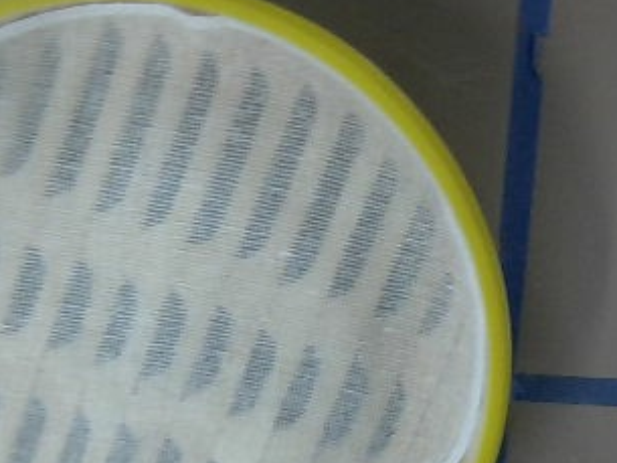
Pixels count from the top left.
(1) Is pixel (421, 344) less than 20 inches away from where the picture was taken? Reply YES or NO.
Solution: YES.
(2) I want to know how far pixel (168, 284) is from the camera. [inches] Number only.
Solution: 12.0
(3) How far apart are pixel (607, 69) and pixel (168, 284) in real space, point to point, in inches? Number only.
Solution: 6.2
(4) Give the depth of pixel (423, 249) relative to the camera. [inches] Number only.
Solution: 11.6
